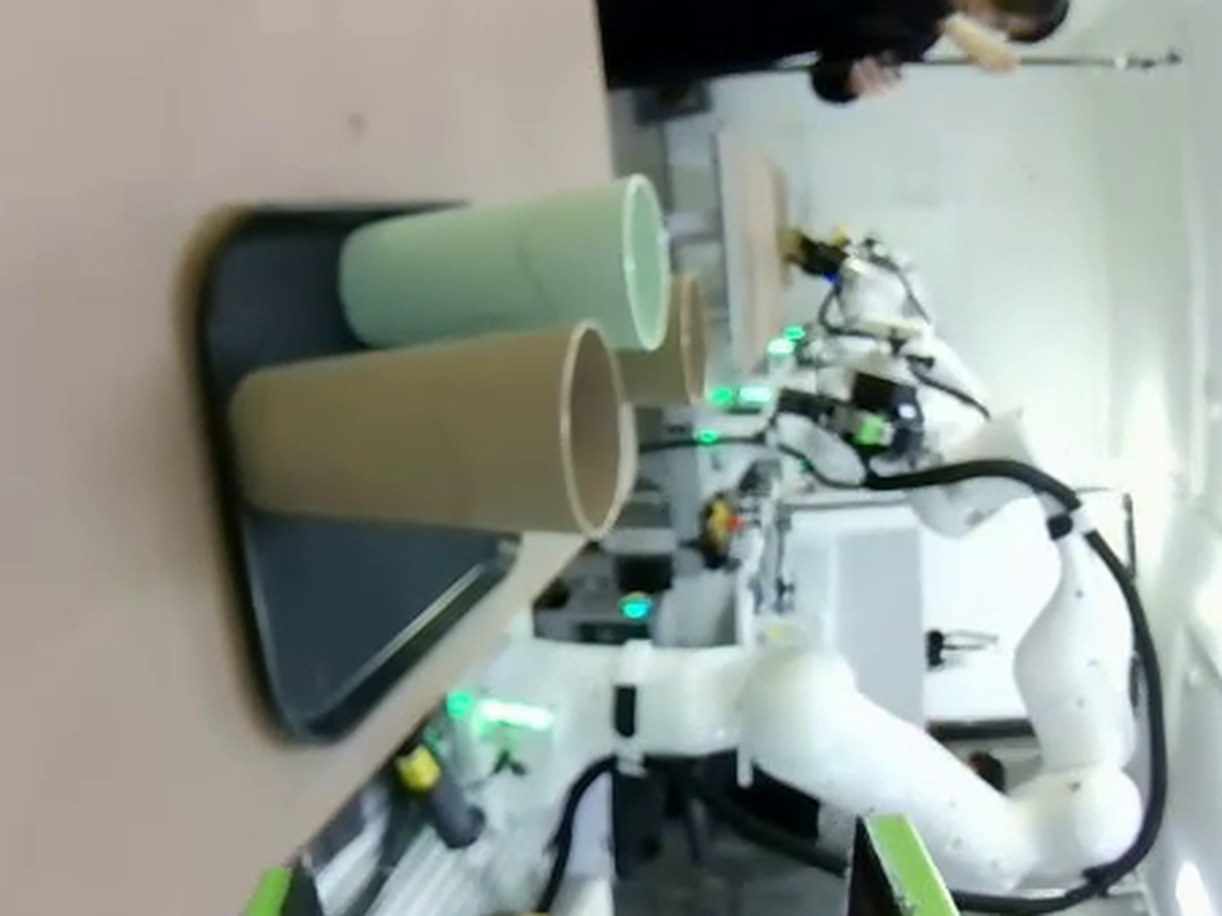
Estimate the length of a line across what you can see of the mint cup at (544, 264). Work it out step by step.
Actual span ≈ 17.7 cm
Opposite edges: (340, 264), (670, 264)
Span in pixels = 670 - 340 = 330 px
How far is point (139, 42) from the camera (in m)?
0.358
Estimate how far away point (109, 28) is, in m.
0.341
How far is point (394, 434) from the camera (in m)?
0.382
